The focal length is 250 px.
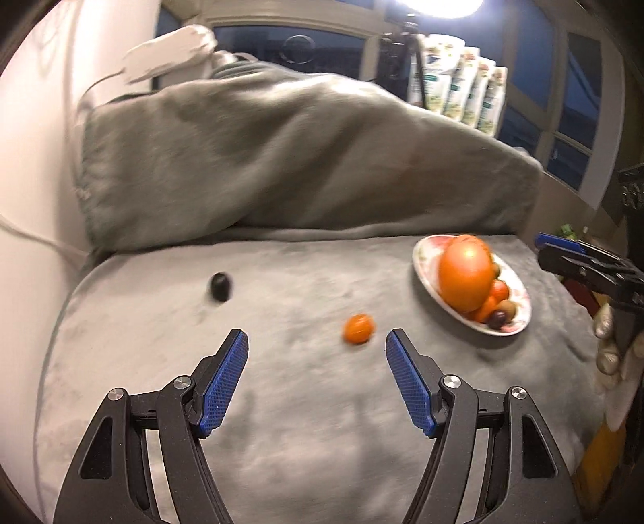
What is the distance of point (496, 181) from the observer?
349 mm

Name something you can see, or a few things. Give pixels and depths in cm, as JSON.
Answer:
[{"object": "dark plum", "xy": [219, 286], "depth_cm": 22.4}, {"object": "small loose orange fruit", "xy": [358, 329], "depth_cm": 20.6}, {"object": "heaped grey blanket", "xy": [282, 161], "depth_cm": 24.8}]

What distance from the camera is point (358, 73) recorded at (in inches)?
33.55

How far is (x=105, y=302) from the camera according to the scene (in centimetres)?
19.6

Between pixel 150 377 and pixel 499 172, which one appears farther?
pixel 499 172

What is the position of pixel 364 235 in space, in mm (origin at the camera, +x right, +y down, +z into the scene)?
(70, -47, 352)

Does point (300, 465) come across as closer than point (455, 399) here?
No

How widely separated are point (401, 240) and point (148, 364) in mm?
353

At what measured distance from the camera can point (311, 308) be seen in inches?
9.34

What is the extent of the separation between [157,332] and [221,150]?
195 mm

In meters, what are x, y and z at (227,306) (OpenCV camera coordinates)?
(-0.086, 0.038, 0.225)

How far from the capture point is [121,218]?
0.219m

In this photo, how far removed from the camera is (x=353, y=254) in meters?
0.311

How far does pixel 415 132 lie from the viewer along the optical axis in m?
0.262

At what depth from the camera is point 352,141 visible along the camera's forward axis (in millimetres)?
269

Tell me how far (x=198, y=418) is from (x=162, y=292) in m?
0.208

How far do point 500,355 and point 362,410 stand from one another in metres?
0.172

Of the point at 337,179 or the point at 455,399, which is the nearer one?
the point at 455,399
